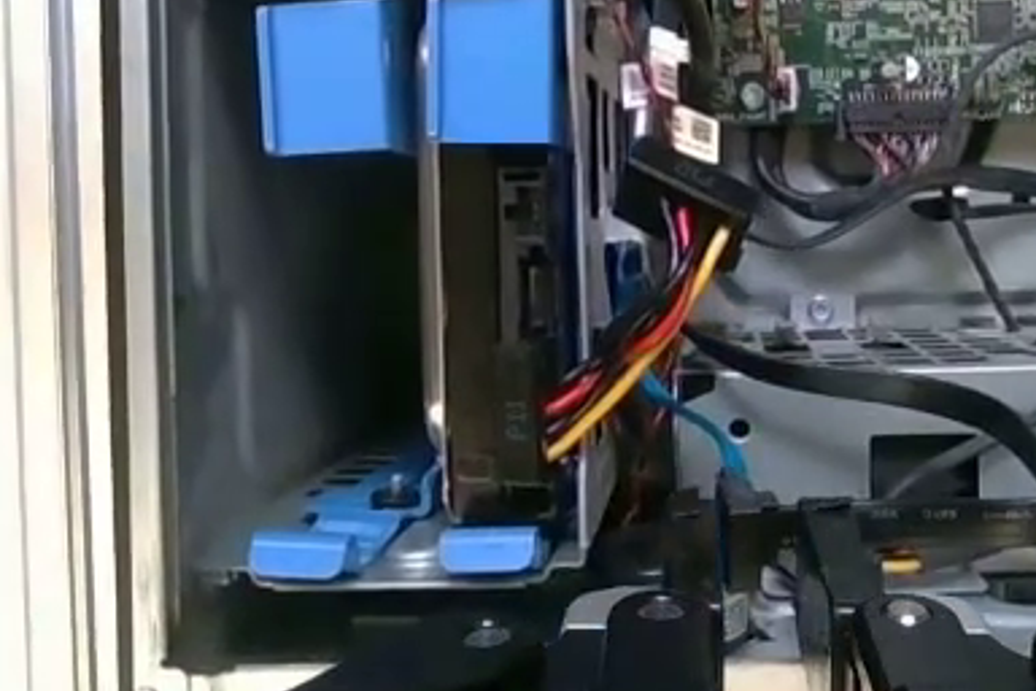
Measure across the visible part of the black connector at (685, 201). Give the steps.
Actual span: about 2.3 cm
Endpoints: (622, 170), (745, 232)
Span in the image = sqrt((745 - 622)^2 + (232 - 170)^2) = 138 px
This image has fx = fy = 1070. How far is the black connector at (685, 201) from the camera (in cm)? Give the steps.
Depth = focal length * actual span / span in the image = 1070 * 2.3 / 138 = 17.8 cm
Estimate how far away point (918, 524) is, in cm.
16.8
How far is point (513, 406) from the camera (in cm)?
18.1
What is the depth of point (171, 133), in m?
0.186
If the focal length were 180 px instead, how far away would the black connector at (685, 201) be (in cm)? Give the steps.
Depth = focal length * actual span / span in the image = 180 * 2.3 / 138 = 3.0 cm
